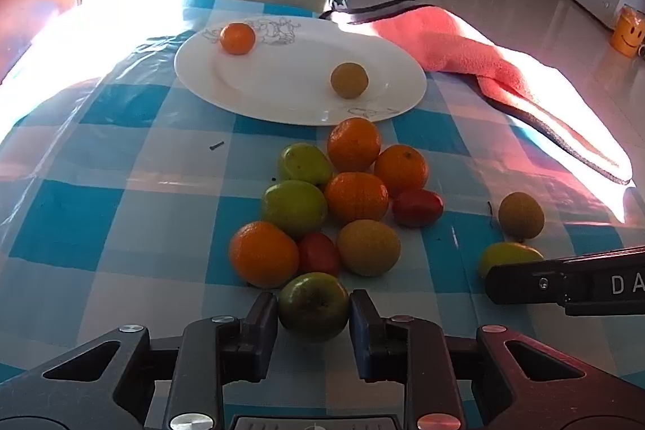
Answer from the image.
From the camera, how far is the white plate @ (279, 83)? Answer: Looks like 32.2 centimetres.
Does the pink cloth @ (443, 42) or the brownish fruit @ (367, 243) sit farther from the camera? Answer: I think the pink cloth.
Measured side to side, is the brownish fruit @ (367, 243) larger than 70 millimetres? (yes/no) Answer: No.
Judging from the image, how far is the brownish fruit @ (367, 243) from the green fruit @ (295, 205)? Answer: Straight line: 3.9 centimetres.
